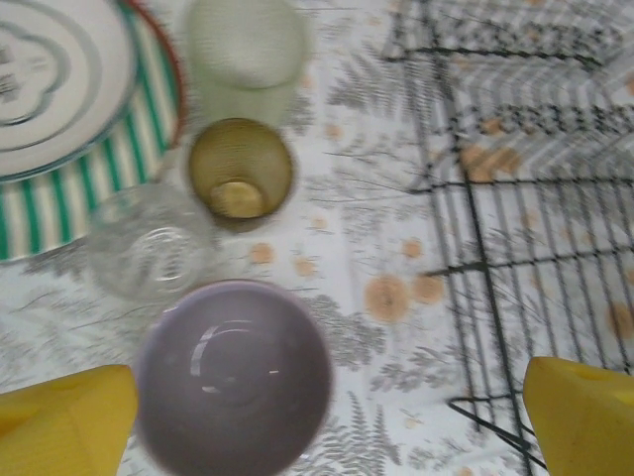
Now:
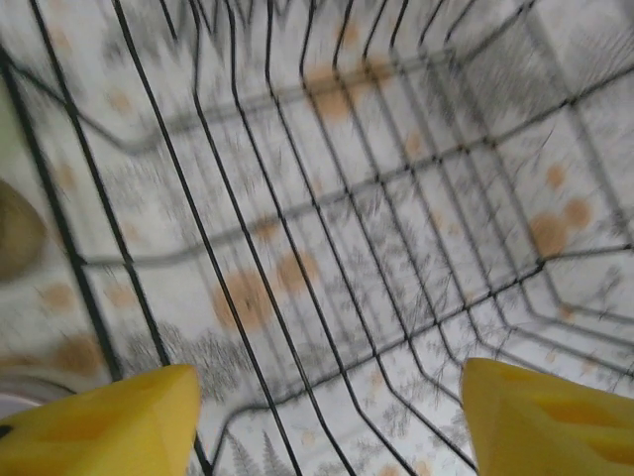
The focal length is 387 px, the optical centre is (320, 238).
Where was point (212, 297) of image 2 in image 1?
[365, 290]
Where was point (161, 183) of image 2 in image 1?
[349, 199]
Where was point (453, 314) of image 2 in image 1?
hidden
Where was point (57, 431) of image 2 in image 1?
on the gripper
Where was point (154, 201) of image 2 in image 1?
[341, 209]
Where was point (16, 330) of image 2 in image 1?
[231, 270]
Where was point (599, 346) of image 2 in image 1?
out of view
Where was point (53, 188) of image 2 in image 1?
hidden
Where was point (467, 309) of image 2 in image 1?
hidden
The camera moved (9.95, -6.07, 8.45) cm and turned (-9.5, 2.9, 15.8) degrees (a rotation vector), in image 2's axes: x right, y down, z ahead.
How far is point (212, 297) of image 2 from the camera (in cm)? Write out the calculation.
Match in image 1: (365, 290)
Lens distortion: small
With the camera's turn undone = (365, 290) rotated by (9.5, -2.9, -15.8) degrees = (349, 215)
Shift in x = 349 − 212 = 137 px
Pixels from centre = 349 − 320 = 29 px
Depth = (focal length × move right − pixels from centre × move ahead) ÷ shift = (387 × 9.95 − 29 × 8.45) ÷ 137 = (3850.65 − 245.05) ÷ 137 = 3605.6 ÷ 137 = 26.3 cm
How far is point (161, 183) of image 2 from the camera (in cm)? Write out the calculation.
Match in image 1: (349, 199)
Lens distortion: small
With the camera's turn undone = (349, 199) rotated by (9.5, -2.9, -15.8) degrees = (309, 129)
Shift in x = 309 − 161 = 148 px
Pixels from centre = 309 − 320 = -11 px
Depth = (focal length × move right − pixels from centre × move ahead) ÷ shift = (387 × 9.95 − (-11) × 8.45) ÷ 148 = (3850.65 − (-92.95)) ÷ 148 = 3943.6 ÷ 148 = 26.6 cm
